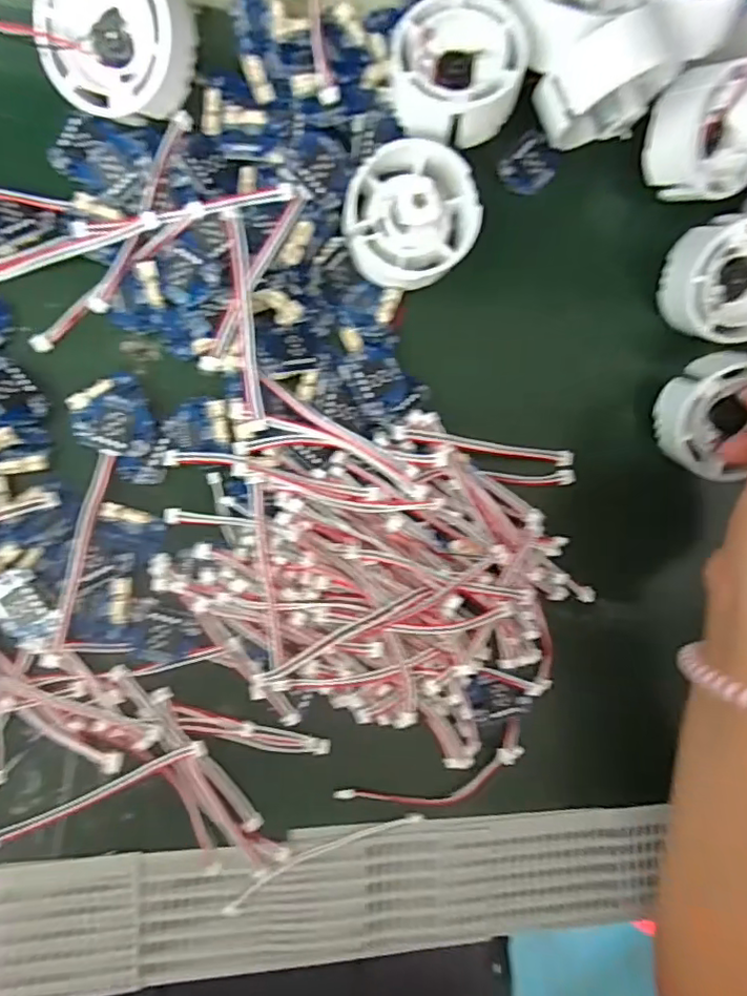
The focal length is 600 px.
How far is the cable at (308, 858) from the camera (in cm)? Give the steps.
Edges: (221, 912), (417, 813)
Actual size ≈ 9.3 cm
Apparent size = √((417 - 221)² + (912 - 813)²) = 220 px
Depth = focal length · actual size / apparent size = 600 · 9.3 / 220 = 25.4 cm
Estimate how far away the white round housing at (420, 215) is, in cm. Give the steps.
Edges: (411, 137), (411, 291)
Actual size ≈ 6.4 cm
Apparent size = 291 - 137 = 154 px
Depth = focal length · actual size / apparent size = 600 · 6.4 / 154 = 24.9 cm
